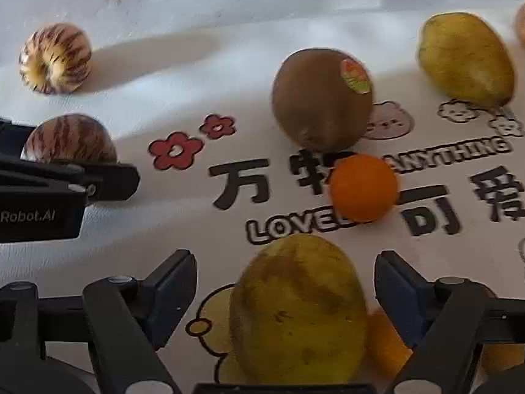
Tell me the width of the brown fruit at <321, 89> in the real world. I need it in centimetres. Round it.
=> 5 cm
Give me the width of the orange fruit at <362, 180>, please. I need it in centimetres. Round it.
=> 3 cm
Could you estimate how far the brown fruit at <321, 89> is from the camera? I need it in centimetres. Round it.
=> 23 cm
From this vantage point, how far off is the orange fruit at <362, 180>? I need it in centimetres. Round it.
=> 21 cm
